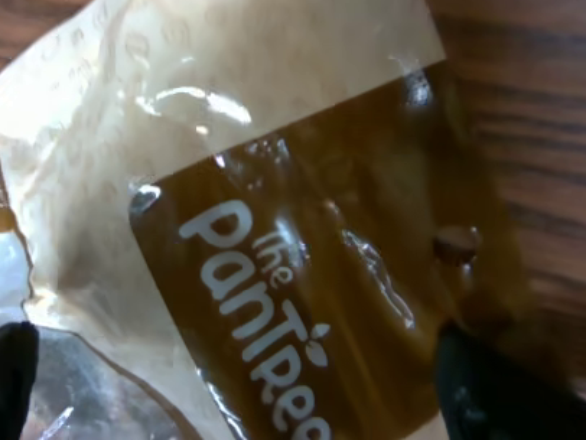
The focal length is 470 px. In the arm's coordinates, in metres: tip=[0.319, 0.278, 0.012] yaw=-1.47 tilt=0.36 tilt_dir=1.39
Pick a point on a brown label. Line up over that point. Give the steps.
Brown label: pixel (286, 231)
Spot straight below the gripper: (237, 350)
Offset right in the picture ≈ 0.008 m
Offset up in the picture ≈ 0.026 m
Picture right, in the arm's axes = (cos(yaw), sin(yaw)) = (cos(-1.47), sin(-1.47)) = (0.101, -0.995)
Picture up, in the arm's axes = (-sin(yaw), cos(yaw)) = (0.995, 0.101)
Move = offset right * picture right + offset up * picture up = 0.008 * (0.101, -0.995) + 0.026 * (0.995, 0.101) = (0.027, -0.005) m
Goal = tip + move = (0.319, 0.278) + (0.027, -0.005) = (0.346, 0.273) m
Length of the move = sqrt(0.027^2 + (-0.005)^2) = 0.027 m
Lined up already (within 0.02 m)? 0.027 >= 0.02, so no
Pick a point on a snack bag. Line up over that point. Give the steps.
Snack bag: pixel (205, 181)
Spot straight below the gripper: (237, 350)
Offset right in the picture ≈ -0.008 m
Offset up in the picture ≈ 0.035 m
Picture right, in the arm's axes = (cos(yaw), sin(yaw)) = (cos(-1.47), sin(-1.47)) = (0.101, -0.995)
Picture up, in the arm's axes = (-sin(yaw), cos(yaw)) = (0.995, 0.101)
Move = offset right * picture right + offset up * picture up = -0.008 * (0.101, -0.995) + 0.035 * (0.995, 0.101) = (0.034, 0.011) m
Goal = tip + move = (0.319, 0.278) + (0.034, 0.011) = (0.353, 0.289) m
Length of the move = sqrt(0.034^2 + 0.011^2) = 0.036 m
Lined up already (within 0.02 m)? 0.036 >= 0.02, so no
